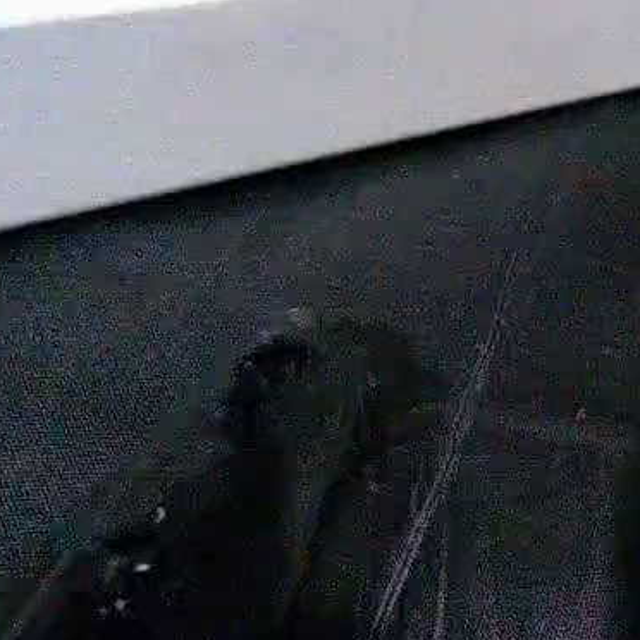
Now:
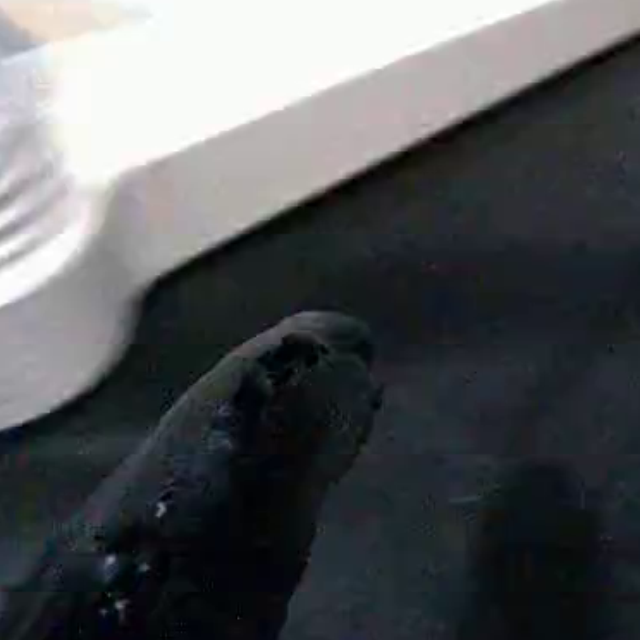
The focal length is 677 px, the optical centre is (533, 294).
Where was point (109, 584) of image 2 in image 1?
on the gripper
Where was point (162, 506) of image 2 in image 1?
on the gripper
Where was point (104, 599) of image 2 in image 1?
on the gripper
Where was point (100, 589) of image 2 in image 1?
on the gripper
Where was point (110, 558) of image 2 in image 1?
on the gripper
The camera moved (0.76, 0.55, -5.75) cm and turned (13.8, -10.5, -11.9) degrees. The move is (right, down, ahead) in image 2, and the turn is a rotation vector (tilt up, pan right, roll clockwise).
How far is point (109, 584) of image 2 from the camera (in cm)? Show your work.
Same point in image 1: it moves with the camera, so can't triangulate
Estimated depth ~ 5.7 cm
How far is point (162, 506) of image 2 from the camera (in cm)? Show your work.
Same point in image 1: it moves with the camera, so can't triangulate
Estimated depth ~ 6.3 cm
